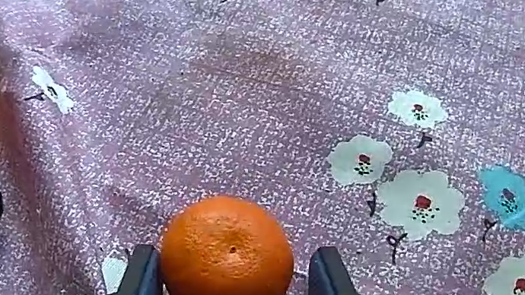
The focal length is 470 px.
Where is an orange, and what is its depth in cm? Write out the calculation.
Location: (224, 255)
Edge pixels: (160, 260), (292, 260)
Span in the image = 292 - 160 = 132 px
True span ≈ 3.3 cm
Distance from the camera = focal length * true span / span in the image = 470 * 3.3 / 132 = 11.8 cm
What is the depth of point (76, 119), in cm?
16.9
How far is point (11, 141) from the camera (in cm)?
16.6
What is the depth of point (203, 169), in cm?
15.2
